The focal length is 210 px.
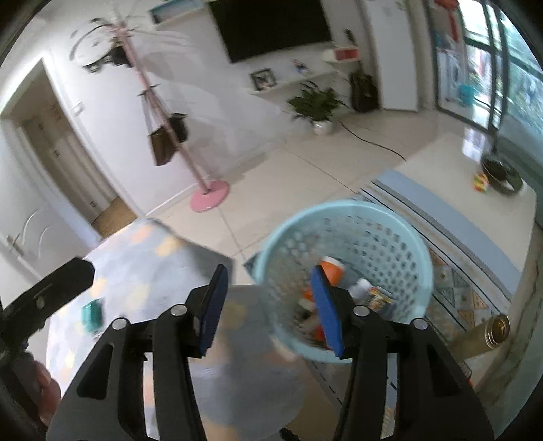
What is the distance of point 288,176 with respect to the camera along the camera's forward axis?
5.089ft

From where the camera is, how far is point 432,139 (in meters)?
1.395

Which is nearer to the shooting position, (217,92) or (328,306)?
(328,306)

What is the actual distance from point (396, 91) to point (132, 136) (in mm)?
2615

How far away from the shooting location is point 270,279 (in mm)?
327

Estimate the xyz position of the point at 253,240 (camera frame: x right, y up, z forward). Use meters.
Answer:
(-0.105, -0.120, 1.240)

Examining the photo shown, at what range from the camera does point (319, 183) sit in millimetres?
1408

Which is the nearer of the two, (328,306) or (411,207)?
(328,306)

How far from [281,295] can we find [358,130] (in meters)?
1.911

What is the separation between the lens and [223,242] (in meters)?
1.298

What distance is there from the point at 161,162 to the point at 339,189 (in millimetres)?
1212

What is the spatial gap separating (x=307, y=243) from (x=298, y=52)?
1.860 metres

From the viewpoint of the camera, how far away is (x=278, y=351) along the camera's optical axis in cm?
21.2

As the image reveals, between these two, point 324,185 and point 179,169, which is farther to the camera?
point 179,169

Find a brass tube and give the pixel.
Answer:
(489,336)

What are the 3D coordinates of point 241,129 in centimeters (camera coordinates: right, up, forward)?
(-25.7, 78.3, 167.2)

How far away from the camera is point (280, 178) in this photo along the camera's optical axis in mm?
1558

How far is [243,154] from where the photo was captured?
183.0 centimetres
